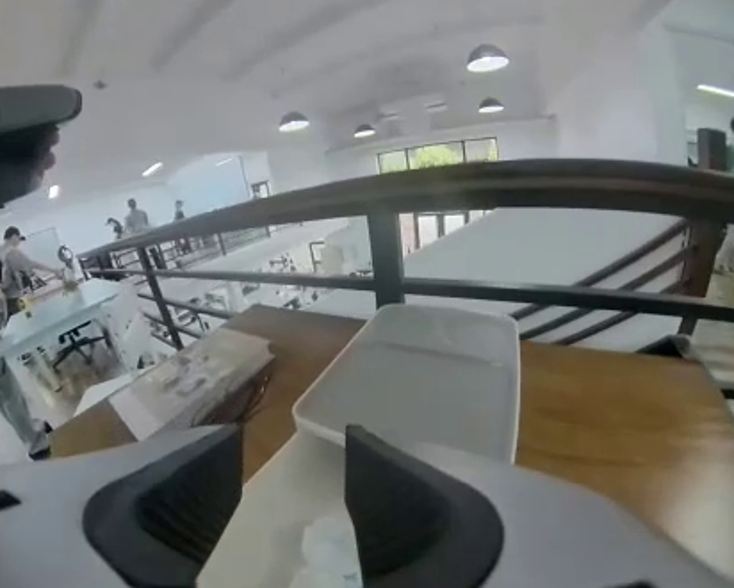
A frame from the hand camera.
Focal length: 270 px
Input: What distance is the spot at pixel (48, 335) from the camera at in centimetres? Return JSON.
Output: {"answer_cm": 70.8}
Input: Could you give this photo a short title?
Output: Gripper above a table by a railing
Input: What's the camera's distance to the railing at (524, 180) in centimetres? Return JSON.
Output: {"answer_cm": 41.4}
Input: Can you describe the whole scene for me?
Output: A gripper with black fingers is held over a wooden table with pale containers on it, next to a dark railing. Beyond the railing is a bright, white-walled open space with dome-shaped hanging lamps and a window showing greenery. A few people are standing on the left side, one of them near a light-coloured table.
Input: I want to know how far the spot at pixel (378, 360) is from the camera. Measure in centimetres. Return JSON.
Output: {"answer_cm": 32.7}
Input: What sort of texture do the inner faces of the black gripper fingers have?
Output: Ridged, with fine parallel grooves
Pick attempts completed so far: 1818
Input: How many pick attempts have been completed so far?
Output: 1818 pick attempts
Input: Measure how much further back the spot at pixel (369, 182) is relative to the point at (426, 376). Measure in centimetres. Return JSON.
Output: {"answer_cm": 23.3}
